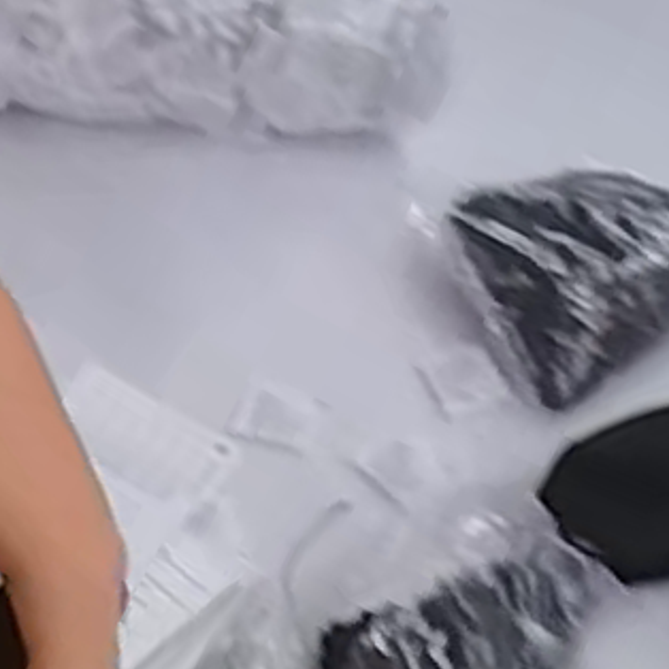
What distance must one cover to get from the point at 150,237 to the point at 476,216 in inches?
8.17

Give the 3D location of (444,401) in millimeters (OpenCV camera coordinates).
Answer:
(60, 37, 766)

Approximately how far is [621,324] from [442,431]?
0.12m

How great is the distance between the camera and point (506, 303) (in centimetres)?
78.8

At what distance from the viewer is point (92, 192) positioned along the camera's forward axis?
86.2 cm

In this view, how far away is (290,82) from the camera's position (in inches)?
33.55

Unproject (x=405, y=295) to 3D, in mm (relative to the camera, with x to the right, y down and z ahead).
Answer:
(42, -24, 830)

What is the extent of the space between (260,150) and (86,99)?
0.12 meters

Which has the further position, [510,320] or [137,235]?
[137,235]

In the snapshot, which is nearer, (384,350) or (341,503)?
(341,503)

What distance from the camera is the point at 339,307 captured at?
0.84 meters

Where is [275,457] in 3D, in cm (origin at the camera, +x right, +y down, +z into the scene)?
(-3.1, 6.6, 73.1)

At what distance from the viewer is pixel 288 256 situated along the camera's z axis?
85.3 centimetres

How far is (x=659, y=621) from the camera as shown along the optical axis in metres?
0.69

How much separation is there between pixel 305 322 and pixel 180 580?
27.3 cm

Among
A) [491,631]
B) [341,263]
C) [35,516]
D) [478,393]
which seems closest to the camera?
[35,516]

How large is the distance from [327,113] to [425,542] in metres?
0.31

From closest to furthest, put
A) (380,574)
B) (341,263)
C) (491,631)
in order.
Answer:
(491,631), (380,574), (341,263)

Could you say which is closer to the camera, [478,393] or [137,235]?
[478,393]

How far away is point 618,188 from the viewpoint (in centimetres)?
80.9

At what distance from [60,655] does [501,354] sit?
0.48 metres

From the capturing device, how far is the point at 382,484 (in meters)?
0.72

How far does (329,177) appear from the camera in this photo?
864 mm
